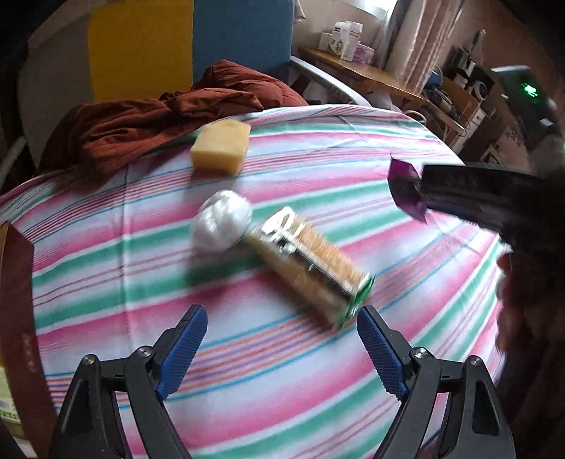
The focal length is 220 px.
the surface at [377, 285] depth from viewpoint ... 19 centimeters
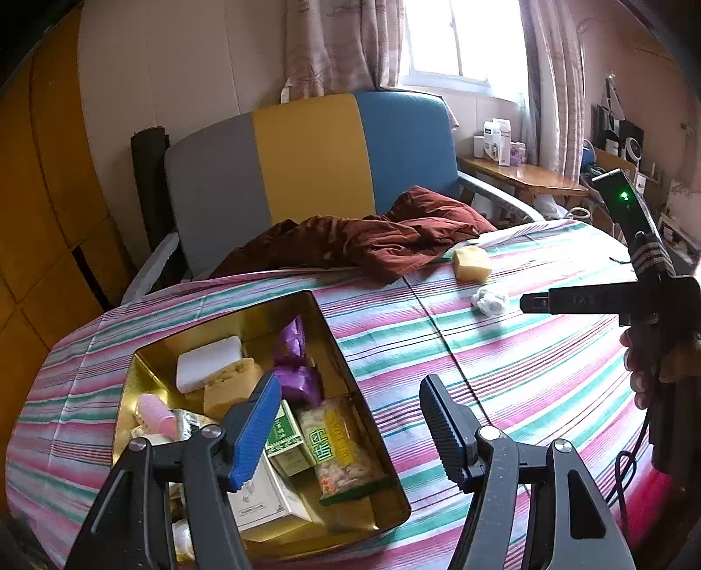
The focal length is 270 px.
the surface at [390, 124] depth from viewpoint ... 83 centimeters
